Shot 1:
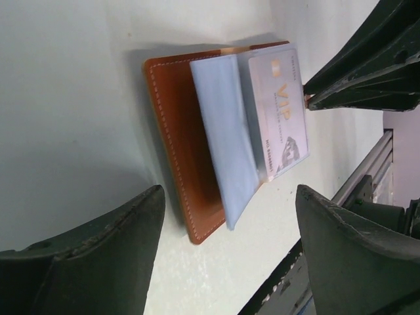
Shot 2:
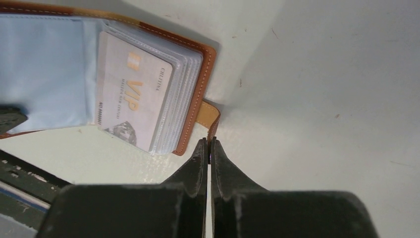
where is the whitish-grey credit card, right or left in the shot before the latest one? right
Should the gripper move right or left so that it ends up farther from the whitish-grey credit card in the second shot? right
